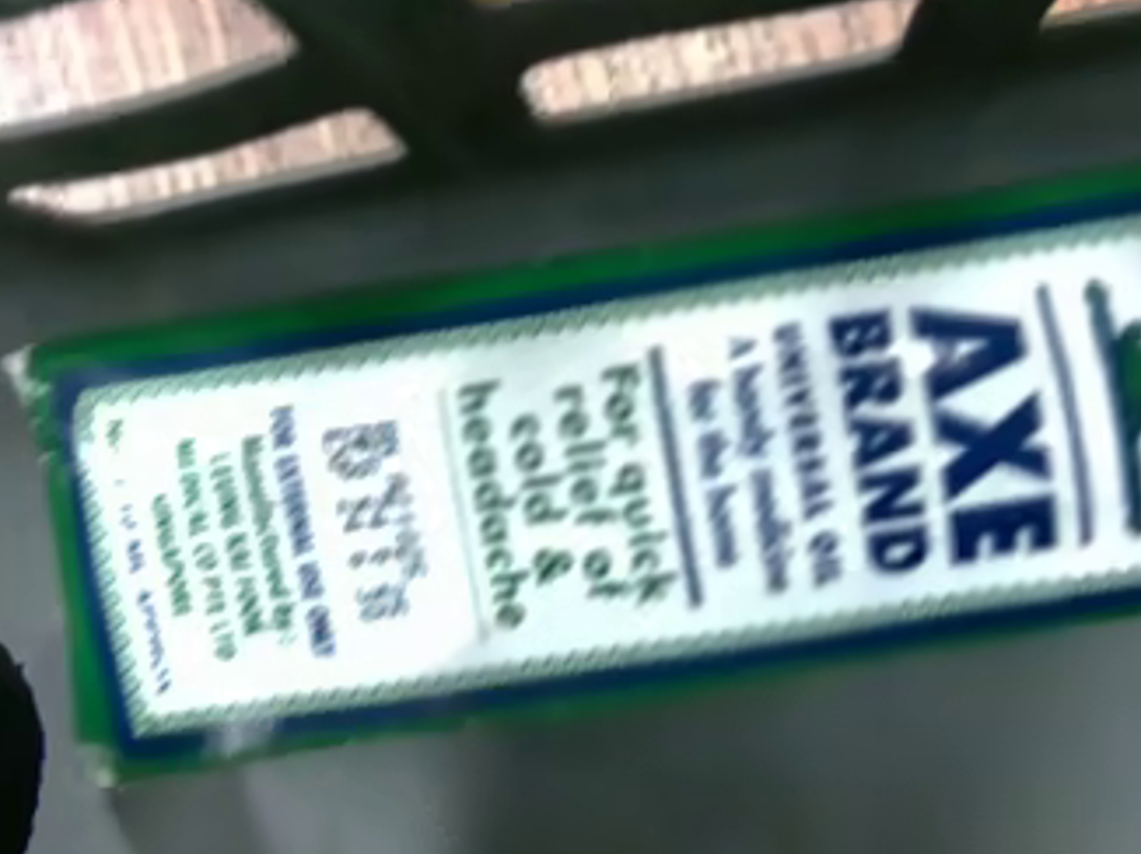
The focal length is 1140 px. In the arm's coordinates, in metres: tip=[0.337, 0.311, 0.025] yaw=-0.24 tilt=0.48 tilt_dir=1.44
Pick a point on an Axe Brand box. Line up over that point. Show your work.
Axe Brand box: pixel (768, 456)
Where the gripper would land: (623, 678)
Error right in the picture ≈ 0.012 m
Error up in the picture ≈ 0.023 m
Picture right, in the arm's axes = (cos(yaw), sin(yaw)) = (cos(-0.24), sin(-0.24)) = (0.971, -0.238)
Picture up, in the arm's axes = (-sin(yaw), cos(yaw)) = (0.238, 0.971)
Move = error right * picture right + error up * picture up = 0.012 * (0.971, -0.238) + 0.023 * (0.238, 0.971) = (0.017, 0.019) m
Target = tip + move = (0.337, 0.311) + (0.017, 0.019) = (0.354, 0.330) m
Distance to move = sqrt(0.017^2 + 0.019^2) = 0.025 m
Lined up already (within 0.02 m)? 0.025 >= 0.02, so no
